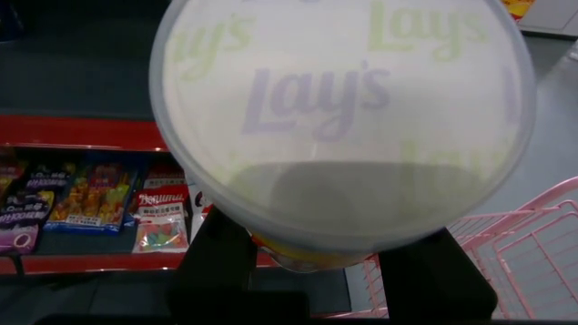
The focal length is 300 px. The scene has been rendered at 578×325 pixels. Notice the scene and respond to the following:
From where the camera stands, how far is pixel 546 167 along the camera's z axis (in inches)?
66.55

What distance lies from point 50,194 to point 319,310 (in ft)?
3.037

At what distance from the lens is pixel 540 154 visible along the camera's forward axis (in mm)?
1737

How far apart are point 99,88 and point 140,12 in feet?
0.790

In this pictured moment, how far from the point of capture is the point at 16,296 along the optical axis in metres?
0.961

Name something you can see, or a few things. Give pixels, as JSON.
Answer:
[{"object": "clear lid", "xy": [339, 116]}]

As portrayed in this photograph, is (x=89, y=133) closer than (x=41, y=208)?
Yes

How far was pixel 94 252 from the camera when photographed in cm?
69.2

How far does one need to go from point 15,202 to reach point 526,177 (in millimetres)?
2162

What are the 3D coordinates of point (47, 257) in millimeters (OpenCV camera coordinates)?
(-547, 215, 676)

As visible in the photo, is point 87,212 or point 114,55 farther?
point 87,212

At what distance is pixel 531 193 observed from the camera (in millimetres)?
1571

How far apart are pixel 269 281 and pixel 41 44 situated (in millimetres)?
919

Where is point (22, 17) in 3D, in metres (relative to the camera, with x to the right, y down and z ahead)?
(-0.459, -0.249, 0.514)

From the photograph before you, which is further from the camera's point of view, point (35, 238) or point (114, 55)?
point (35, 238)

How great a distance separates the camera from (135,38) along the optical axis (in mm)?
543

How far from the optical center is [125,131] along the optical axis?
1.290ft

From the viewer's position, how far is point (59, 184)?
30.26 inches
